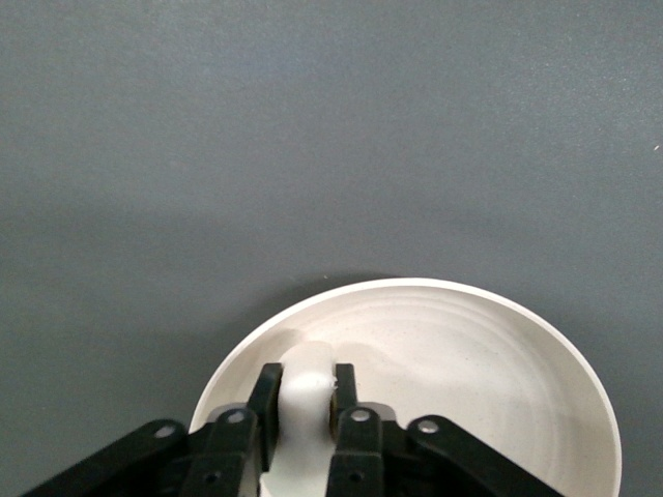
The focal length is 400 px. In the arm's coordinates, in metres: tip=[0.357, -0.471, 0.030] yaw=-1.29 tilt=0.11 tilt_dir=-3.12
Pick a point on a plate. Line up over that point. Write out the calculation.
Plate: at (448, 349)
Spot straight below the gripper: (309, 404)
Error right in the image ≈ 0.064 m
Error up in the image ≈ 0.008 m
Image right, in the arm's axes = (cos(yaw), sin(yaw)) = (cos(-1.29), sin(-1.29)) = (0.277, -0.961)
Image up, in the arm's axes = (-sin(yaw), cos(yaw)) = (0.961, 0.277)
Move = error right × image right + error up × image up = 0.064 × (0.277, -0.961) + 0.008 × (0.961, 0.277) = (0.025, -0.059) m
Goal = tip + move = (0.357, -0.471) + (0.025, -0.059) = (0.382, -0.530) m
Length of the move = √(0.025² + (-0.059)²) = 0.064 m
Lined up to begin with (within 0.02 m)? 0.064 ≥ 0.02, so no
